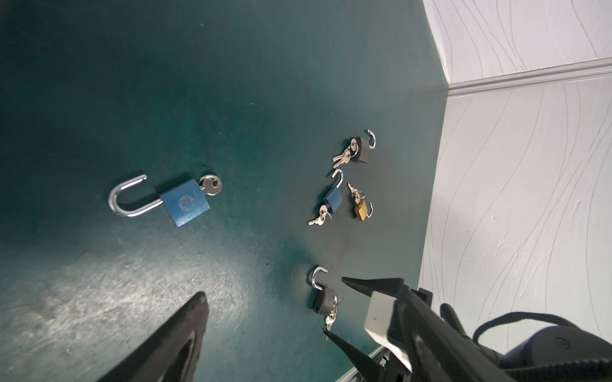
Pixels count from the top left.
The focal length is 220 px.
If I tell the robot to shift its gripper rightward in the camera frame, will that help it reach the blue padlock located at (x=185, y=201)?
no

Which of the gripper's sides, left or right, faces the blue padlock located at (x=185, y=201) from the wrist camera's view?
left

